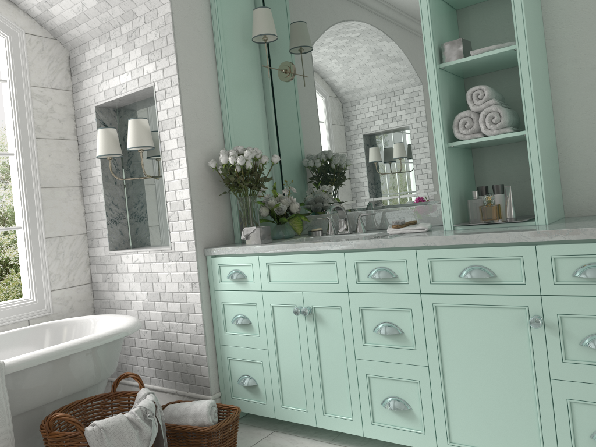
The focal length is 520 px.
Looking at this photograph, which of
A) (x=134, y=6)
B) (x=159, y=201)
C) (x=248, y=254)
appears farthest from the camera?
(x=159, y=201)

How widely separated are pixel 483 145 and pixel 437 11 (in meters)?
0.76

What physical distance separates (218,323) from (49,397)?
1035 millimetres

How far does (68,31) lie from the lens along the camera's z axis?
383 centimetres

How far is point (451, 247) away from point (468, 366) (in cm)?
55

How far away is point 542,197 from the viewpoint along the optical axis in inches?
94.3

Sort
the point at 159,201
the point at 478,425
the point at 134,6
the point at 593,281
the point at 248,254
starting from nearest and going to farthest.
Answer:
the point at 593,281 < the point at 478,425 < the point at 248,254 < the point at 134,6 < the point at 159,201

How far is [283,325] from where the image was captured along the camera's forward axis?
2993 mm

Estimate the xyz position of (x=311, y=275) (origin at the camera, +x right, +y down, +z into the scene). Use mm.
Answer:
(76, 409, 2857)

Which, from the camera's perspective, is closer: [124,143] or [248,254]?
[248,254]

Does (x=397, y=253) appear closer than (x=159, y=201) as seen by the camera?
Yes

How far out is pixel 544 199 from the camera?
2.39 m

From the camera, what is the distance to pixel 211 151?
348cm

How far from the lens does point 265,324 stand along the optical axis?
3070mm

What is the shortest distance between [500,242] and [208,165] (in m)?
1.94

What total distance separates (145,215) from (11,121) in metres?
1.13

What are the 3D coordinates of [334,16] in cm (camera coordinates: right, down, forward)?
(25, -126, 350)

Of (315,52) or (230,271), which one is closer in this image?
(230,271)

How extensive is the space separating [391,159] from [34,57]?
2.71 m

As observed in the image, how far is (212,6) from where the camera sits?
3.58 m

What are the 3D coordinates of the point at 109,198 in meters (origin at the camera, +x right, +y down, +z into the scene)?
(-1.41, -0.03, 3.87)

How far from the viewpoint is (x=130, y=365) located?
3.76 m

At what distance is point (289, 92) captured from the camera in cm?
376
